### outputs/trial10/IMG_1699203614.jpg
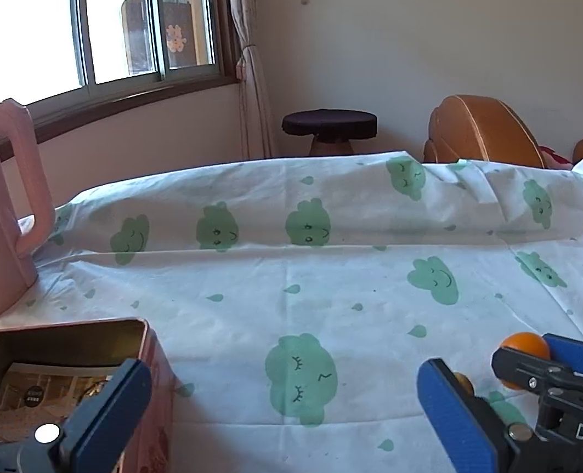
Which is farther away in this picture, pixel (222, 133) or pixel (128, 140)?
pixel (222, 133)
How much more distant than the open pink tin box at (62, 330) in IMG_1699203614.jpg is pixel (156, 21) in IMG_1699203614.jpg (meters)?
1.23
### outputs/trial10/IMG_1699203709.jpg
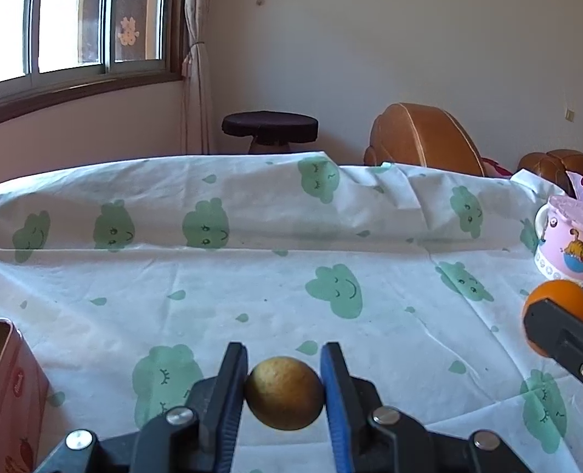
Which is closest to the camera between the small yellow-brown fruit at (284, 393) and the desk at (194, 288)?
small yellow-brown fruit
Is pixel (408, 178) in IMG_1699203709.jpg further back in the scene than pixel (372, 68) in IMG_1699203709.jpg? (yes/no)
No.
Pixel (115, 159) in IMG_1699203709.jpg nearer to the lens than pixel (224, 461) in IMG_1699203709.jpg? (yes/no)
No.
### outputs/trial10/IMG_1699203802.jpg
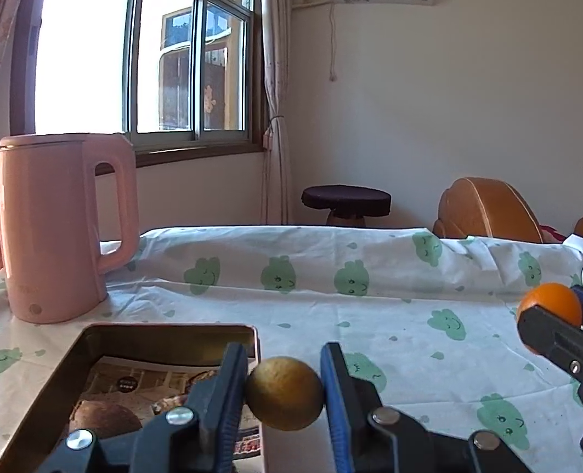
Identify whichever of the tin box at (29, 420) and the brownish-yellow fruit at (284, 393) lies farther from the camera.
tin box
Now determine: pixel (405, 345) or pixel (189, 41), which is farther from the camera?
pixel (189, 41)
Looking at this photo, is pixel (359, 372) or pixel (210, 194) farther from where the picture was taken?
pixel (210, 194)
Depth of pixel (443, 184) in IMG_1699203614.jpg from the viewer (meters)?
0.34
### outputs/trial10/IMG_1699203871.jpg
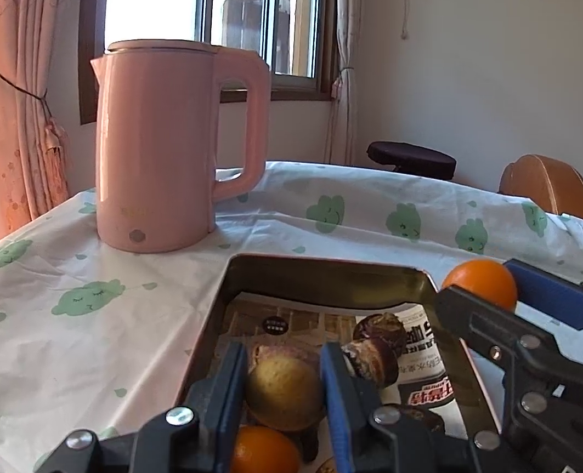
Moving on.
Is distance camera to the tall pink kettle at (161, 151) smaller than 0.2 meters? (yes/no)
No.
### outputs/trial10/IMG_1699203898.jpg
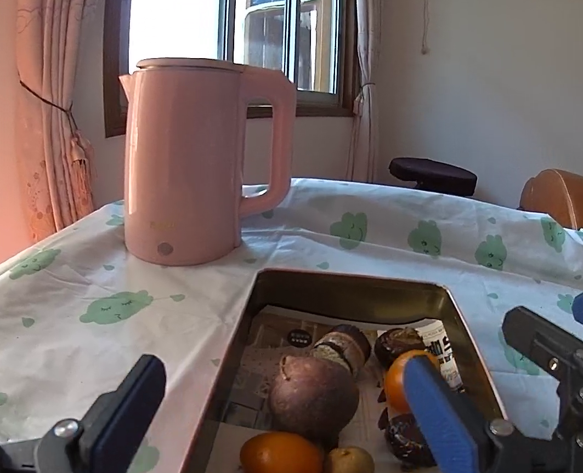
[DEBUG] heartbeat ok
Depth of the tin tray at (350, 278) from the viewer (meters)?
0.25
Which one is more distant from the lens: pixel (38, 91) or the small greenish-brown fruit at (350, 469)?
pixel (38, 91)
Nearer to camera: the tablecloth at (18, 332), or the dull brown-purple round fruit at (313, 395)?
dull brown-purple round fruit
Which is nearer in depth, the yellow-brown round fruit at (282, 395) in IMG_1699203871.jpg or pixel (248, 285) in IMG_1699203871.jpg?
yellow-brown round fruit at (282, 395) in IMG_1699203871.jpg
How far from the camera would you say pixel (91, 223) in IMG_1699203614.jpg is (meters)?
0.34
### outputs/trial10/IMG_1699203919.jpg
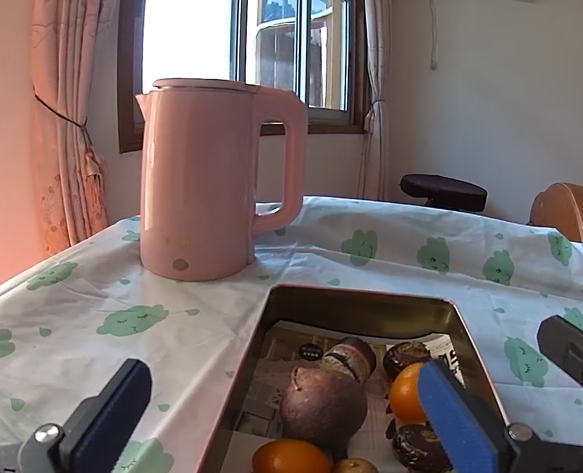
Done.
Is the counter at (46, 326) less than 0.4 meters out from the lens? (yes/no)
Yes.
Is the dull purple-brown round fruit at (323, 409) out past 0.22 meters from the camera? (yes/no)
No.
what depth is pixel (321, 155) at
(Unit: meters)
1.95
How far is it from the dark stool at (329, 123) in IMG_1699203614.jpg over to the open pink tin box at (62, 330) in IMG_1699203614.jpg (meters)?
1.90
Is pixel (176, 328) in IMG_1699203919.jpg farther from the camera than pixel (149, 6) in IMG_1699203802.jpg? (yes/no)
No.
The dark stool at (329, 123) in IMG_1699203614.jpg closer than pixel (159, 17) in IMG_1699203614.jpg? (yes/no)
No.
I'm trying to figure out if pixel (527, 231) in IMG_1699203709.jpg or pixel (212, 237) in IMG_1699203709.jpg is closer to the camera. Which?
pixel (212, 237) in IMG_1699203709.jpg
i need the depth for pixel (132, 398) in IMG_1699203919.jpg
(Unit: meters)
0.08
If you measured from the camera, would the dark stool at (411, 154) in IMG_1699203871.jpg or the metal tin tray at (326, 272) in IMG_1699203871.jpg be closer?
metal tin tray
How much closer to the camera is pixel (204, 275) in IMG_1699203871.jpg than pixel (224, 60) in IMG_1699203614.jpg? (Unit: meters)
1.73
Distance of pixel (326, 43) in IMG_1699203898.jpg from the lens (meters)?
2.07
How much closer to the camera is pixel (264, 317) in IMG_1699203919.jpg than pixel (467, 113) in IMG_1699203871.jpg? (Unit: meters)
1.90
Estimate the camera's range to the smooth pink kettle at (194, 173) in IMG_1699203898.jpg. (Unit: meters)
0.33
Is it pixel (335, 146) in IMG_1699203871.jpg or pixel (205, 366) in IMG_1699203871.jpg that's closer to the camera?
pixel (205, 366) in IMG_1699203871.jpg
